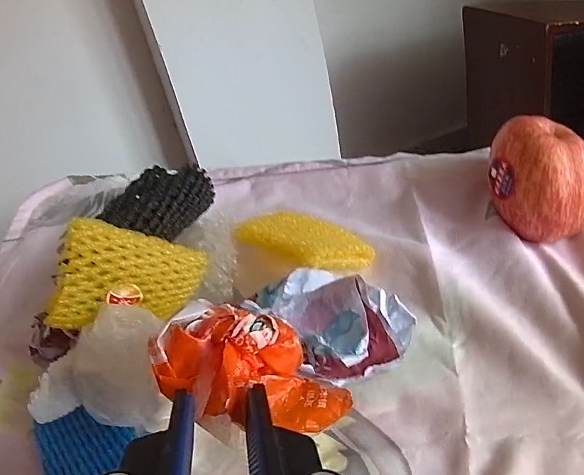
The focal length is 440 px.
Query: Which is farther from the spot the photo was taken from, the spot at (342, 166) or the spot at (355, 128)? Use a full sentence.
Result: Between the spot at (342, 166) and the spot at (355, 128), the greater distance from the camera belongs to the spot at (355, 128).
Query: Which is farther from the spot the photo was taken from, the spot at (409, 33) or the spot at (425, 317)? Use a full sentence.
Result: Between the spot at (409, 33) and the spot at (425, 317), the greater distance from the camera belongs to the spot at (409, 33).
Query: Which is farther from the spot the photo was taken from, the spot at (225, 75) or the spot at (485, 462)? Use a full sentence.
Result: Between the spot at (225, 75) and the spot at (485, 462), the greater distance from the camera belongs to the spot at (225, 75).
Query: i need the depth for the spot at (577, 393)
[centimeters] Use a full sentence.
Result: The spot at (577, 393) has a depth from the camera of 17.6 cm.
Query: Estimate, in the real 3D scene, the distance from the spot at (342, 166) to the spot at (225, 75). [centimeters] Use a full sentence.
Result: Taking depth into account, the spot at (342, 166) and the spot at (225, 75) are 40.4 cm apart.
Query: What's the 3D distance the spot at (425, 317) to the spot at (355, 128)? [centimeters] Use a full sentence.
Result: The vector from the spot at (425, 317) to the spot at (355, 128) has a length of 96.8 cm.
